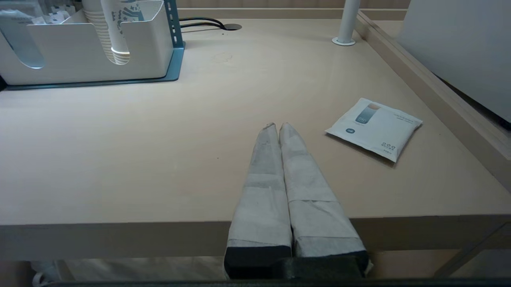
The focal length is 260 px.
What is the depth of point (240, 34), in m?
0.679
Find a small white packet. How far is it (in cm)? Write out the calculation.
Location: (375, 126)
Endpoints: (345, 113), (407, 140)
Span in the image = sqrt((407 - 345)^2 + (140 - 113)^2) = 68 px
Real span ≈ 9.5 cm
Depth = focal length * real span / span in the image = 260 * 9.5 / 68 = 36.3 cm
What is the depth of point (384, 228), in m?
0.294
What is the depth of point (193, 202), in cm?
29.1
